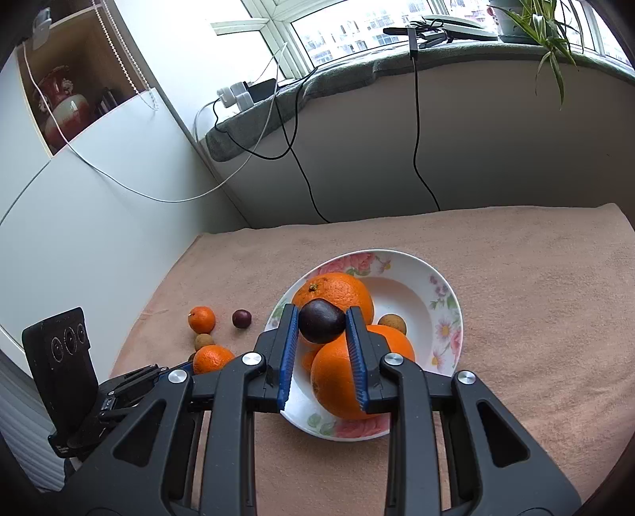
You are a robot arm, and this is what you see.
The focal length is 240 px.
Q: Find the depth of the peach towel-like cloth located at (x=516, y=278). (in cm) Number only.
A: 17.7
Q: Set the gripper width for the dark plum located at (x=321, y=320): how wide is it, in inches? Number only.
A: 0.9
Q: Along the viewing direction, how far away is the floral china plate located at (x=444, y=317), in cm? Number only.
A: 17.0
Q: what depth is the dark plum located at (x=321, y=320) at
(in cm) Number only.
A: 11.9
